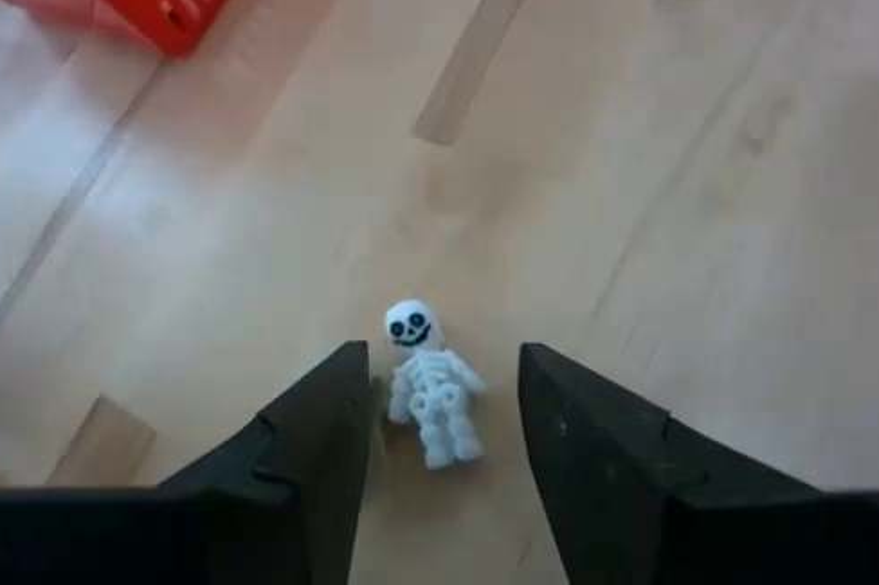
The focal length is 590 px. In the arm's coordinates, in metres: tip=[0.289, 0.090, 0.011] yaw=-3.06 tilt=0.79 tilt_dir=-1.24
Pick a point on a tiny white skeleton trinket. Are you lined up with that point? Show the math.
Tiny white skeleton trinket: pixel (436, 384)
Where the gripper would land if lowered vertically: (454, 379)
Gap right in the picture ≈ -0.004 m
Gap up in the picture ≈ -0.001 m
Picture right, in the arm's axes = (cos(yaw), sin(yaw)) = (cos(-3.06), sin(-3.06)) = (-0.997, -0.082)
Picture up, in the arm's axes = (-sin(yaw), cos(yaw)) = (0.082, -0.997)
Move = gap right × picture right + gap up × picture up = -0.004 × (-0.997, -0.082) + (-0.001) × (0.082, -0.997) = (0.004, 0.001) m
Goal = tip + move = (0.289, 0.090) + (0.004, 0.001) = (0.293, 0.091) m
Length of the move = √(0.004² + 0.001²) = 0.004 m
Lined up (within 0.02 m)? 0.004 < 0.02, so yes
